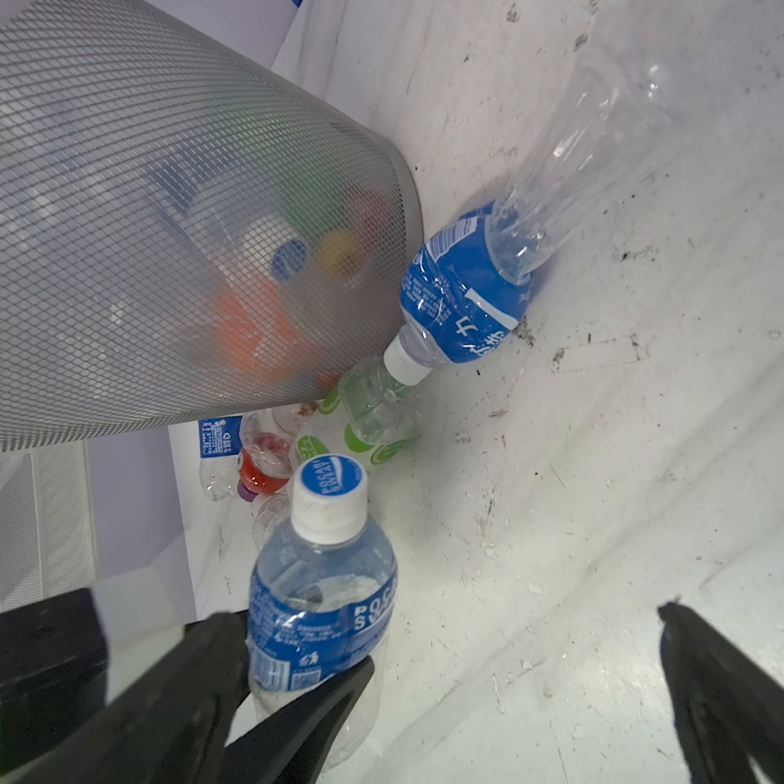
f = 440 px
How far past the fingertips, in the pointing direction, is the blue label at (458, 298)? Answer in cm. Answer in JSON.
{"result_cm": 16.2}
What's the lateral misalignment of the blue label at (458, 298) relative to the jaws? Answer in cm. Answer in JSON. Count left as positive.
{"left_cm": -1.0}
